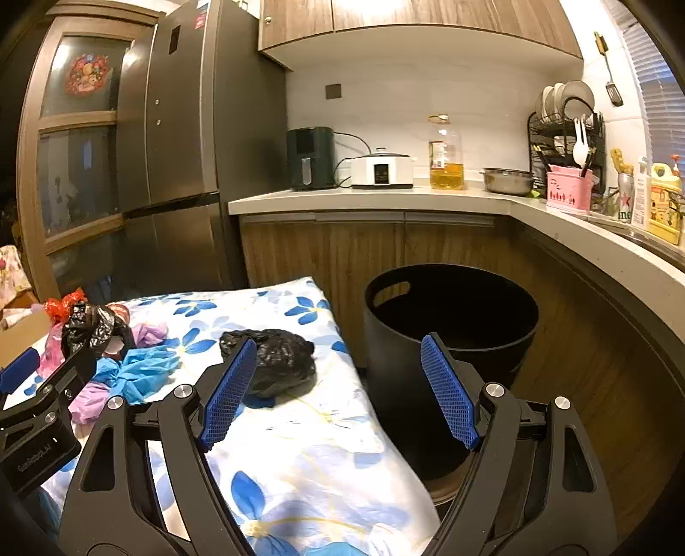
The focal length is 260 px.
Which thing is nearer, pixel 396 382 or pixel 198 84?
pixel 396 382

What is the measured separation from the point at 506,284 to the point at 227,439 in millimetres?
399

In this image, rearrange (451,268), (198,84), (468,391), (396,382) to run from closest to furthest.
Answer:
(468,391)
(396,382)
(451,268)
(198,84)

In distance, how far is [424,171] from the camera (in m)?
1.21

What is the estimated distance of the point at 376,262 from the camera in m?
0.86

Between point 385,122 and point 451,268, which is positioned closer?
point 451,268

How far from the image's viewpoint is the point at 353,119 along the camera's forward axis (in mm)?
1204

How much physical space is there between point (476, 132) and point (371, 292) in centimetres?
122.3

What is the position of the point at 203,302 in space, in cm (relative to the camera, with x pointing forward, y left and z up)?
(48.6, 28.3, -6.3)

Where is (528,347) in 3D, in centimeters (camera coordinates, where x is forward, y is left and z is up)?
(21.6, -20.3, -8.0)

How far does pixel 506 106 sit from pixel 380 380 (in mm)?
1457

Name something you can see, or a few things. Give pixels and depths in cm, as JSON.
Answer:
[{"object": "bin", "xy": [449, 324], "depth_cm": 40.7}]

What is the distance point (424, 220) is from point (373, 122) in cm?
74.6

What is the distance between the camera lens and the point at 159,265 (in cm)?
99.7

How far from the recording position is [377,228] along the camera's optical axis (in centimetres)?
82.6

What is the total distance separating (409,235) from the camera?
80.4 centimetres

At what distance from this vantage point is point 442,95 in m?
1.04

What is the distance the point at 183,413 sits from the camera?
6.0 centimetres
